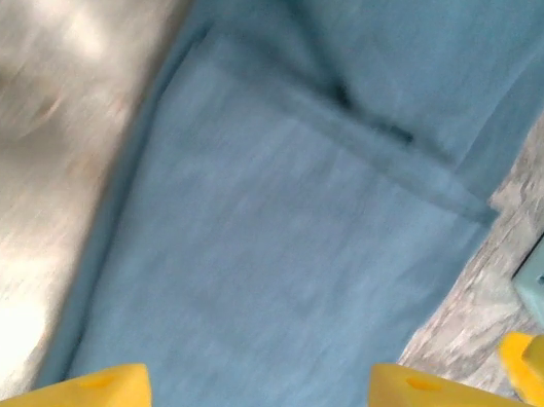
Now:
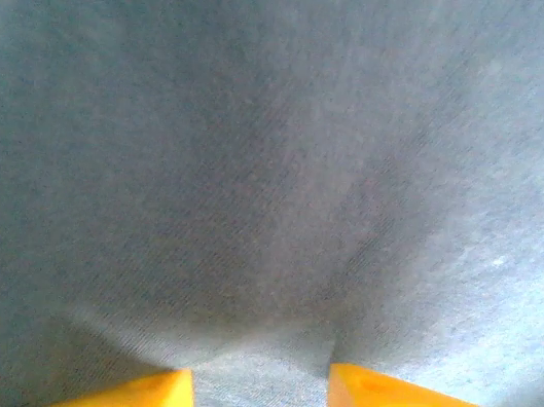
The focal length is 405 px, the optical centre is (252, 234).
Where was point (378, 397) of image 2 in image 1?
on the gripper
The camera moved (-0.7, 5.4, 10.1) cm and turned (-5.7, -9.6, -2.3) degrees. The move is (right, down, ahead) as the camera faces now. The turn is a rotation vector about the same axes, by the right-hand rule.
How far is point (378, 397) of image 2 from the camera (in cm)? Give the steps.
Match in image 1: it moves with the camera, so can't triangulate
Depth by eye ≈ 7.3 cm
